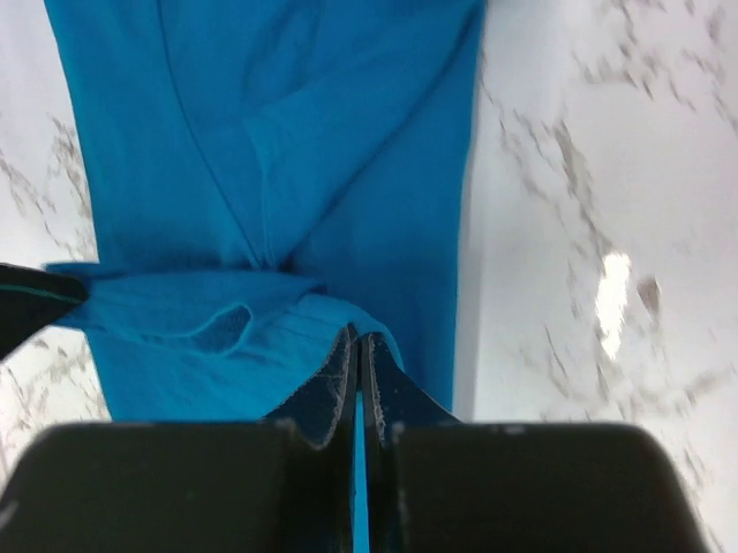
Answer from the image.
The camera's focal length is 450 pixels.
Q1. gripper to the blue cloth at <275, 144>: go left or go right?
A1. left

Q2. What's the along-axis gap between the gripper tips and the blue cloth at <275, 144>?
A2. 86 millimeters

